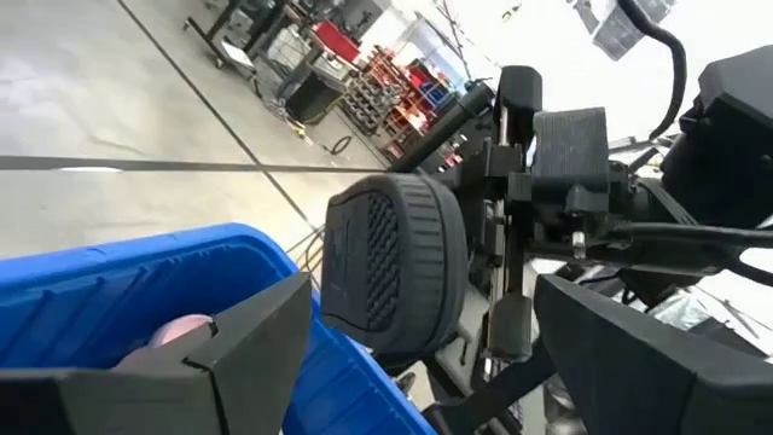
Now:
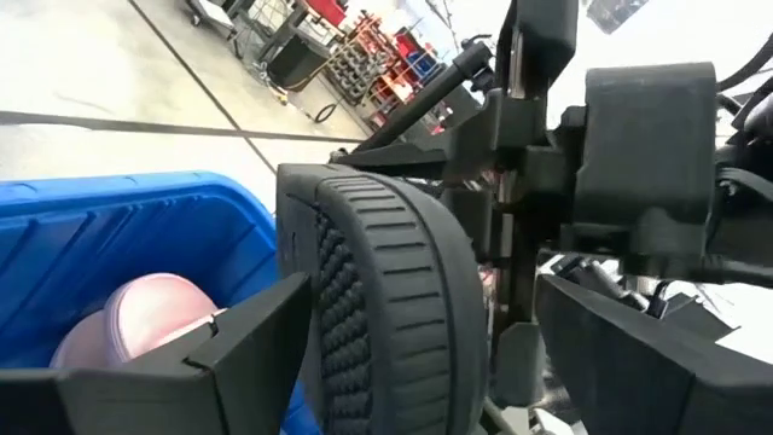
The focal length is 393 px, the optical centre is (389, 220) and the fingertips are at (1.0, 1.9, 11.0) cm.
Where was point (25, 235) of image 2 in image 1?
[94, 289]
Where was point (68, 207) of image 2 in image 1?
[127, 264]
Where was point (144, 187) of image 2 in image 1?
[183, 243]
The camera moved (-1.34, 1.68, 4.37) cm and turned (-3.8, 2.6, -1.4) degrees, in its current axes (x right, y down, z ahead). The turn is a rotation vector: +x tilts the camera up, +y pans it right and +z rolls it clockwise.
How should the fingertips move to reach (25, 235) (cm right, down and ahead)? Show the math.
Match in image 1: (94, 289)
Lens distortion: small
Corrected for the turn = (94, 289) rotated by (3.8, -2.6, 1.4) degrees = (67, 257)
Shift in x = 67 - 25 = 42 px
Pixels from centre = 67 - 389 = -322 px
Depth = (focal length * move right - pixels from centre * move ahead) / shift = (393 * (-1.34) - (-322) * 4.37) / 42 = (-526.62 - (-1407.14)) / 42 = 880.52 / 42 = 21.0 cm
Right of the camera: about -19.7 cm
Down from the camera: about 0.8 cm
Offset = (right, down, depth) - fingertips = (-19.7, 0.8, 21.0) - (1.0, 1.9, 11.0) = (-20.7, -1.1, 10.0) cm
Between the fingers? no
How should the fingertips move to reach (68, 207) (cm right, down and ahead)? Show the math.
Match in image 1: (127, 264)
Lens distortion: small
Corrected for the turn = (127, 264) rotated by (3.8, -2.6, 1.4) degrees = (101, 232)
Shift in x = 101 - 68 = 33 px
Pixels from centre = 101 - 389 = -288 px
Depth = (focal length * move right - pixels from centre * move ahead) / shift = (393 * (-1.34) - (-288) * 4.37) / 33 = (-526.62 - (-1258.56)) / 33 = 731.94 / 33 = 22.2 cm
Right of the camera: about -18.5 cm
Down from the camera: about -0.8 cm
Offset = (right, down, depth) - fingertips = (-18.5, -0.8, 22.2) - (1.0, 1.9, 11.0) = (-19.5, -2.7, 11.2) cm
Between the fingers? no
